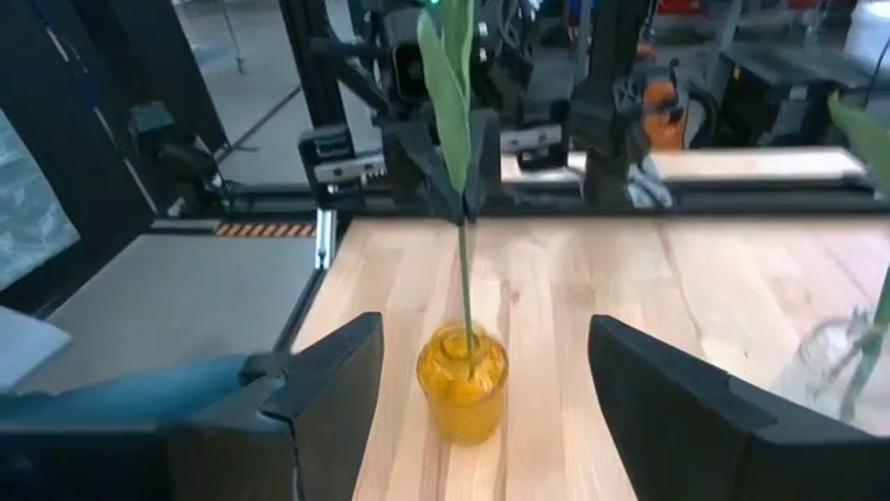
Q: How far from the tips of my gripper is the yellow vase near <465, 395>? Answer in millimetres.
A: 241 mm
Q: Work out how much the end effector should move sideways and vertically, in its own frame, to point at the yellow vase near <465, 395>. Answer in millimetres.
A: right 2 mm, down 161 mm
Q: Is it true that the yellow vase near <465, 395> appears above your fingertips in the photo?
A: no
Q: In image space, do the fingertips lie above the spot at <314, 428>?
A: yes
